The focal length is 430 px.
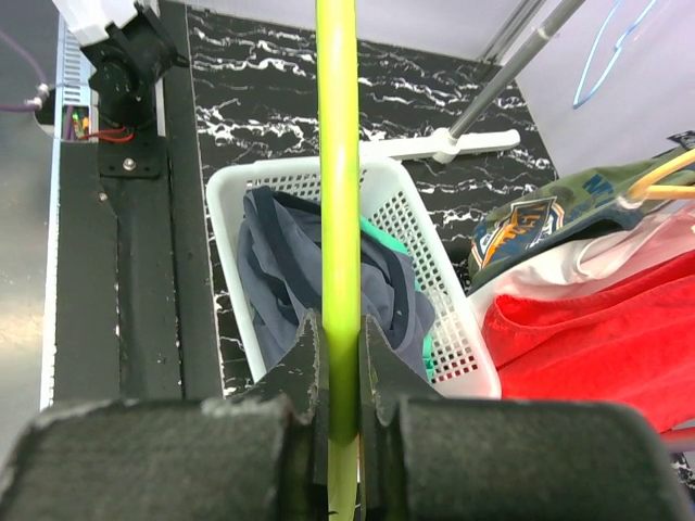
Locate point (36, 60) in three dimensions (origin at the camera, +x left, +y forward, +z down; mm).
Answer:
(416, 555, -270)

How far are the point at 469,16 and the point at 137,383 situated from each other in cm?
93.4

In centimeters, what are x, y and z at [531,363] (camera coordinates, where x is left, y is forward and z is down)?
(-18.8, 44.2, 10.2)

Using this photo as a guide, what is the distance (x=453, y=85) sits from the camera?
871 mm

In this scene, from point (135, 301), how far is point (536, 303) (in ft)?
1.434

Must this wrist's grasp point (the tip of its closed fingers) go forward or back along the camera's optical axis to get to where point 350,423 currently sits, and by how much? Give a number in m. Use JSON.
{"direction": "back", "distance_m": 0.034}

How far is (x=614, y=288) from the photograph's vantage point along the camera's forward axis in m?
0.366

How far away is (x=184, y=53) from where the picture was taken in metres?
0.655

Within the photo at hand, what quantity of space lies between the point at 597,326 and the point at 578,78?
65.4 centimetres

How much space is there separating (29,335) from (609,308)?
0.550 meters

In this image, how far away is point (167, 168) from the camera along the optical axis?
0.559 meters

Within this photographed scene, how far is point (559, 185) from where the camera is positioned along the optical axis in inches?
23.54

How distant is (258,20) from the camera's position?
2.427 feet

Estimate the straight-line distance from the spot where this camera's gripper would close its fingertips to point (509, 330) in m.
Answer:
0.340

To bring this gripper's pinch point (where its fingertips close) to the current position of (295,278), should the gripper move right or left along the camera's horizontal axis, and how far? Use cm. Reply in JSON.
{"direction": "left", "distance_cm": 4.9}

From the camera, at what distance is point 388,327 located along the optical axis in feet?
1.343

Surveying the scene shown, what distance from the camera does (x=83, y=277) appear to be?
465mm

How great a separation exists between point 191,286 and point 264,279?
14.3cm

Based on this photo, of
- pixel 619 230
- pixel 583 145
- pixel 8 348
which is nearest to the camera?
pixel 619 230

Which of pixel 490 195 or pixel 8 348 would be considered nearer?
pixel 8 348

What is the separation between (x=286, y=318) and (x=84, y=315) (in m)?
0.226

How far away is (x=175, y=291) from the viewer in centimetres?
50.4

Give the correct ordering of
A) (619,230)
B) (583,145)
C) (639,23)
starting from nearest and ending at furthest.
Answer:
(619,230)
(639,23)
(583,145)

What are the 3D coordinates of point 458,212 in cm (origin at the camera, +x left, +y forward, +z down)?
(-18.2, 72.5, -9.0)

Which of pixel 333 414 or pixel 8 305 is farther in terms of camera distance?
pixel 8 305

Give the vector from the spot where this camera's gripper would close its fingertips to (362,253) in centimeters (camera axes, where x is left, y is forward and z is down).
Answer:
(-1.3, 32.0, -3.2)
